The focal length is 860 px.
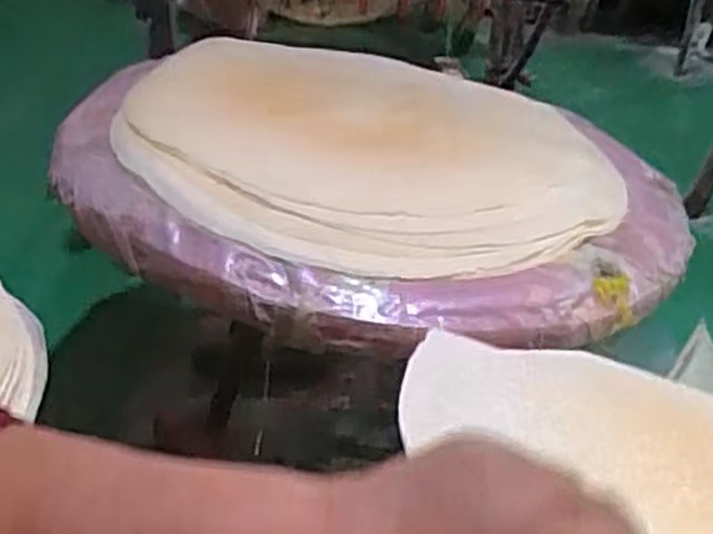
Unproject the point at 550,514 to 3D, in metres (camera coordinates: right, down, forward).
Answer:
(0.070, 0.089, 0.304)

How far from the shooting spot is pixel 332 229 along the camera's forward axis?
3.002 feet

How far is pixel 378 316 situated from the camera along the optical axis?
2.731ft

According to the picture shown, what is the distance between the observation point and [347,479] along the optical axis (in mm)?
337

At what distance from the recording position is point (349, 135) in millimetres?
1102

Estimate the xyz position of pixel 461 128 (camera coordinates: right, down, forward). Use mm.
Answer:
(145, -190, 1172)

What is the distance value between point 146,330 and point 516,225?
932mm

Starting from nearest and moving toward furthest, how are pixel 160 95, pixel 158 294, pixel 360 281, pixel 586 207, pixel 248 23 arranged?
pixel 360 281 < pixel 586 207 < pixel 160 95 < pixel 158 294 < pixel 248 23

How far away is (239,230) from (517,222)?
0.303 metres

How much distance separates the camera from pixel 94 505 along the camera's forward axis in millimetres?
335

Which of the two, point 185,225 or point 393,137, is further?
point 393,137

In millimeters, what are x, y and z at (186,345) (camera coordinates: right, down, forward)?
(-316, 146, 1603)

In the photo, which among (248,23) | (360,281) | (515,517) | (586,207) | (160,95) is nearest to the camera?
(515,517)

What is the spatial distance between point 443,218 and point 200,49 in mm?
544

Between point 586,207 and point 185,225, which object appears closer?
point 185,225

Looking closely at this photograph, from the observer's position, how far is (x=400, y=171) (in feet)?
3.244

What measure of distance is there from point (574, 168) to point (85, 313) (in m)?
1.066

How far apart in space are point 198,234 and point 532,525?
25.15 inches

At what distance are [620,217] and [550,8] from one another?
0.522 m

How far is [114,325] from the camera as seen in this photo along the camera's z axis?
1.693 metres

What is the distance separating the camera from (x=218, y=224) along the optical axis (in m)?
0.909

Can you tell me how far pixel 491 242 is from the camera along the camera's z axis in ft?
3.008

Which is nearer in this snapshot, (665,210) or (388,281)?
(388,281)
